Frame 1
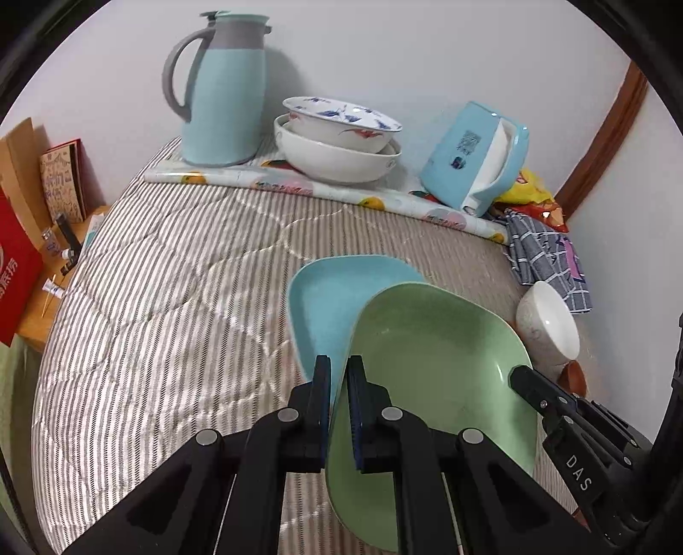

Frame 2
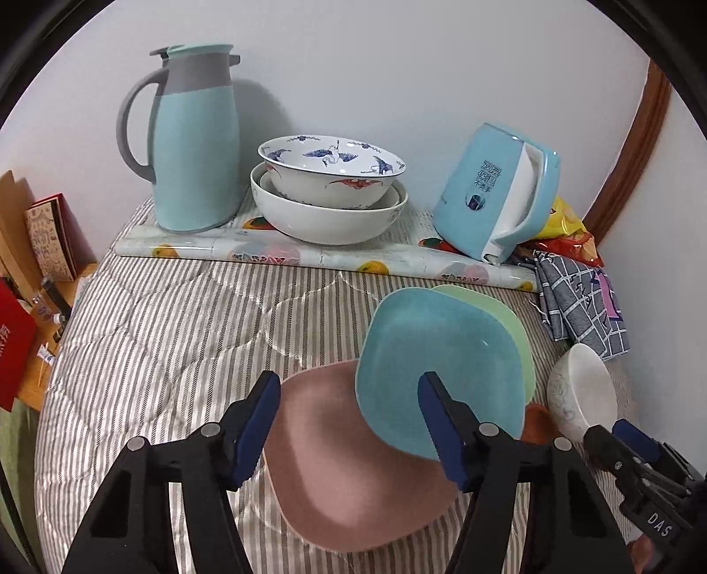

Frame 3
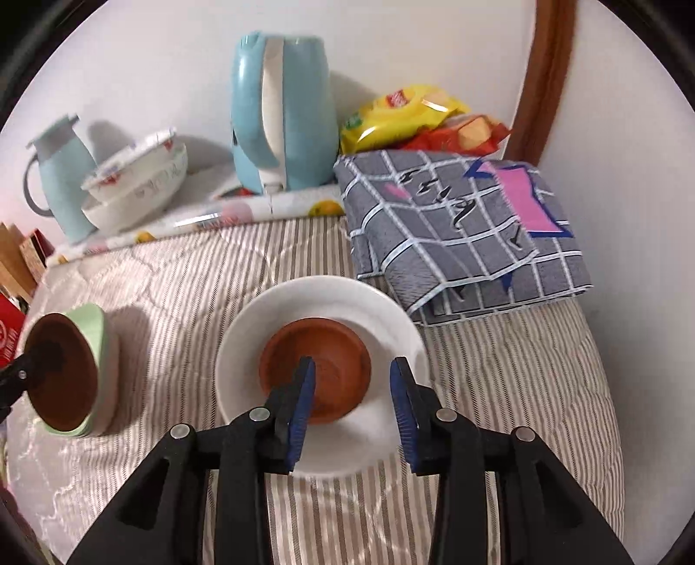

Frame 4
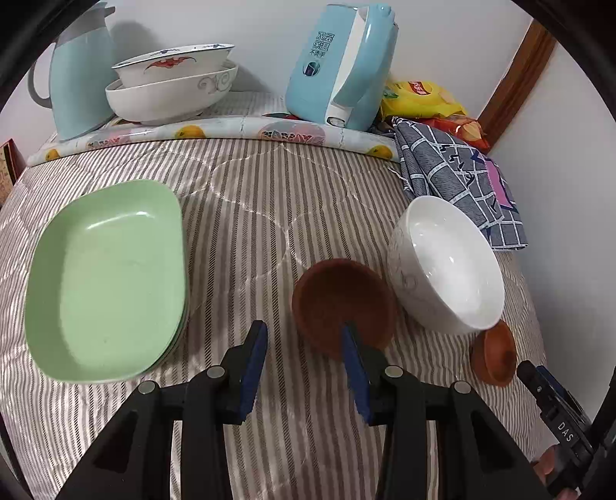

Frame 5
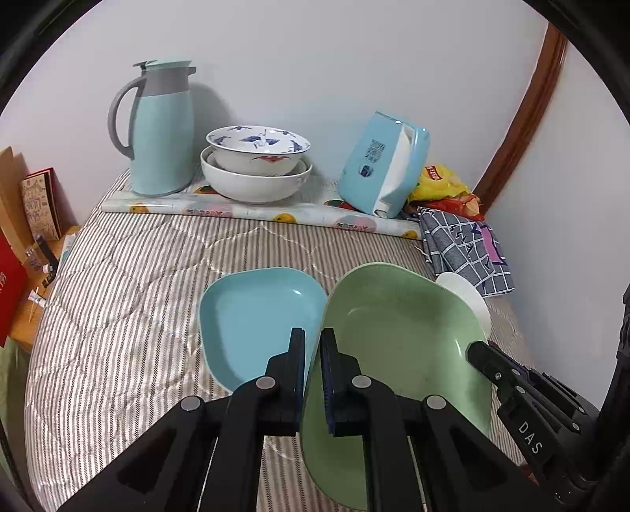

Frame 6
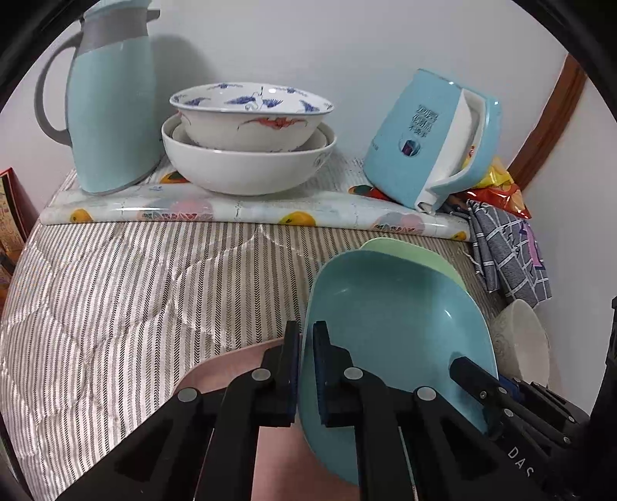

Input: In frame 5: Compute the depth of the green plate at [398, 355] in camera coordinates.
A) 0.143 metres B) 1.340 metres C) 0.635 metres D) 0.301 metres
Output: A
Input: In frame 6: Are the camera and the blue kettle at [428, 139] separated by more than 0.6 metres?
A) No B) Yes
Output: A
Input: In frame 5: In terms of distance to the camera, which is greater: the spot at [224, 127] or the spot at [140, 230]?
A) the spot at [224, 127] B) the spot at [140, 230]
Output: A
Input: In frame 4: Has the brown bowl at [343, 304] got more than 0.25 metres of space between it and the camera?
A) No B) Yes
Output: A
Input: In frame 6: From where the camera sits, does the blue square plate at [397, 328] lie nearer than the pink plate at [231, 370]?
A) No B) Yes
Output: A
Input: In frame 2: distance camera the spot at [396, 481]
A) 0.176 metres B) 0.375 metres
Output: A
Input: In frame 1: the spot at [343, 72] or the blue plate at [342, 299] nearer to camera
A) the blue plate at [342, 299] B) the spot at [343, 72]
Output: A
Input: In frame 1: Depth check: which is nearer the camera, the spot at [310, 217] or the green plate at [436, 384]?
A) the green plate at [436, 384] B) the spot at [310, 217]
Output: A
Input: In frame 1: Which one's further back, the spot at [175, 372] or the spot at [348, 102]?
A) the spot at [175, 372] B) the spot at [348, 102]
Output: B
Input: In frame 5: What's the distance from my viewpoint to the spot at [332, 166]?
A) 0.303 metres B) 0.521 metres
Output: B
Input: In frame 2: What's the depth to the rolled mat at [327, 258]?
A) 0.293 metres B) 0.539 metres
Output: A
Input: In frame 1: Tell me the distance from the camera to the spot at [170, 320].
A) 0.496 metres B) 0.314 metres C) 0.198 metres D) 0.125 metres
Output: C
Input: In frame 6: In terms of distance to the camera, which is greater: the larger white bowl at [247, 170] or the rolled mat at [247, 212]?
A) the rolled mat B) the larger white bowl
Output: A
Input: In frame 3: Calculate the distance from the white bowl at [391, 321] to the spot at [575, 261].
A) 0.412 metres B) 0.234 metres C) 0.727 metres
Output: B
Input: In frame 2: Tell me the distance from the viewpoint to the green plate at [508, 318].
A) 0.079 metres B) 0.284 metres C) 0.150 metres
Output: B
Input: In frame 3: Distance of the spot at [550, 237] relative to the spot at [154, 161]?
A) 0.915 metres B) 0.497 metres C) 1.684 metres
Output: B
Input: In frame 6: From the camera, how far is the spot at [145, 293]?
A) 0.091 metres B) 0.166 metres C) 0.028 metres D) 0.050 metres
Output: B
